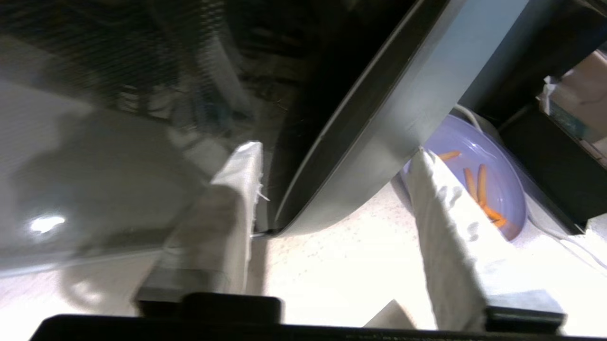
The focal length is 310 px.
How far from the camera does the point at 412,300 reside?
12.25 inches

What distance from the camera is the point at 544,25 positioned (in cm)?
38.1

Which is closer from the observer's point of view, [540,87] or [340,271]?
[340,271]

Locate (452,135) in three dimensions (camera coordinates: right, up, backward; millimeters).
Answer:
(217, 54, -446)

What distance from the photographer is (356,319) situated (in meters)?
0.282

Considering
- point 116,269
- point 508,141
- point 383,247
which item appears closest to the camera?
point 116,269

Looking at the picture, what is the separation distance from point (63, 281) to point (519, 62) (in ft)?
1.841

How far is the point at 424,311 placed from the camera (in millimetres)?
308

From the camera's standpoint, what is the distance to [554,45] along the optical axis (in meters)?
0.384

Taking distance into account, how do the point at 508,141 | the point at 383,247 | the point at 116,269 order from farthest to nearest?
the point at 508,141, the point at 383,247, the point at 116,269

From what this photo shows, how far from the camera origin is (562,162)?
0.412 m

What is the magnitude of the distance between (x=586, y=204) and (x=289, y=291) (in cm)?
42.6

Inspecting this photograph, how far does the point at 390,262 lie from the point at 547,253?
0.831 ft

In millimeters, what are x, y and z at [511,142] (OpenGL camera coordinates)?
(309, 44, -452)

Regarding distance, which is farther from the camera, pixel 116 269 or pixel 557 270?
pixel 557 270

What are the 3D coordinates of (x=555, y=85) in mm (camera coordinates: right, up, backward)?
(337, 116, -405)

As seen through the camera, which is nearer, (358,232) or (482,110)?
(358,232)

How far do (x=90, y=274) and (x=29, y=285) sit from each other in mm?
36

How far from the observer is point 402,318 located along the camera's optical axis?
29.7 centimetres

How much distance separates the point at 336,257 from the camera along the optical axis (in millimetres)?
310

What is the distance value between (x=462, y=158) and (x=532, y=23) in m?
0.190

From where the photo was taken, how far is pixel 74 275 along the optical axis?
229 millimetres

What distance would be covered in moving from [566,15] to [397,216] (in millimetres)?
315
